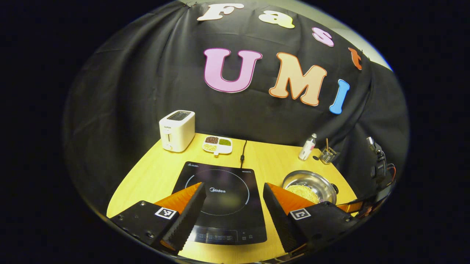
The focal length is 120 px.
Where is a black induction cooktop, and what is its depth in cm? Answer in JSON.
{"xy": [224, 212], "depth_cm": 24.1}
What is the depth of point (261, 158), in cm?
57.7
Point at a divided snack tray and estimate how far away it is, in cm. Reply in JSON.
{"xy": [217, 145], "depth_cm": 60.6}
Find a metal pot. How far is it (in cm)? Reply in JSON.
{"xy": [304, 178], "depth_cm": 40.4}
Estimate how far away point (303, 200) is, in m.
0.09
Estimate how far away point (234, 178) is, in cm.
36.8
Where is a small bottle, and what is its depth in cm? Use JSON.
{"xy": [309, 146], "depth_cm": 55.6}
